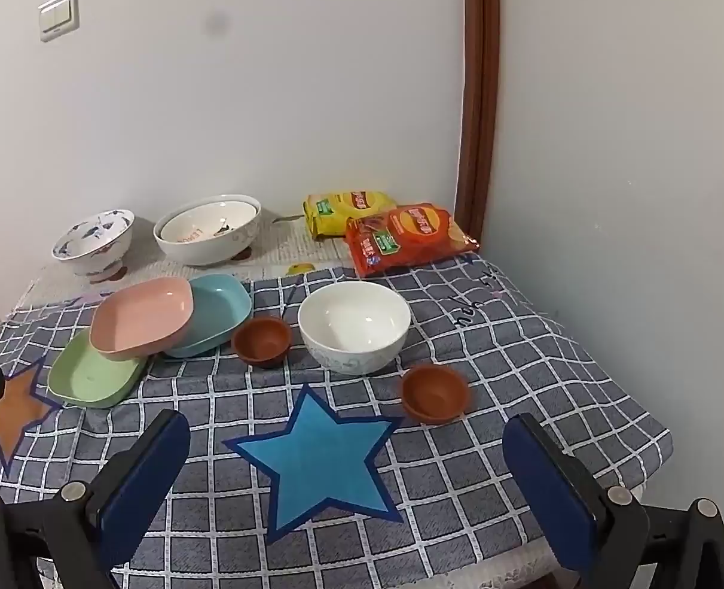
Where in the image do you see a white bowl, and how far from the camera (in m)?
(353,324), 0.438 m

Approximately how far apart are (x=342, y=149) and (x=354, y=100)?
0.339 feet

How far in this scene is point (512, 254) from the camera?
0.708 metres

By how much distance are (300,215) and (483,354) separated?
0.481 metres

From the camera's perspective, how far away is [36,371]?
359 mm

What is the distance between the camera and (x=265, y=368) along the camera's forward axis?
405mm

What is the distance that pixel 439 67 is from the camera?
0.634 m

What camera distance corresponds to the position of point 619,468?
28.0 cm

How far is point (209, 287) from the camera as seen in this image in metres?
0.509

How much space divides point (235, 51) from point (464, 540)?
0.768 meters

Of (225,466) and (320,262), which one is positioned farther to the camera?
(320,262)

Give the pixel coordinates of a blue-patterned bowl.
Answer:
(94,242)

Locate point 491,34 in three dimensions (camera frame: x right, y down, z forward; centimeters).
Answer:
(25.6, -50.5, 55.2)

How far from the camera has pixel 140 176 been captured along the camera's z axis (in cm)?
60.6

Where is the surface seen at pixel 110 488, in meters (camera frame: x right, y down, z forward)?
(-0.056, 0.043, 0.060)

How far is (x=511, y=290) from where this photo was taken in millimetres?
545

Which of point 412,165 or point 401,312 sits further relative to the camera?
point 412,165

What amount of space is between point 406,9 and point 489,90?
0.230 m

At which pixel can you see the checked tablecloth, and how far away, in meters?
(459, 499), 0.278 meters
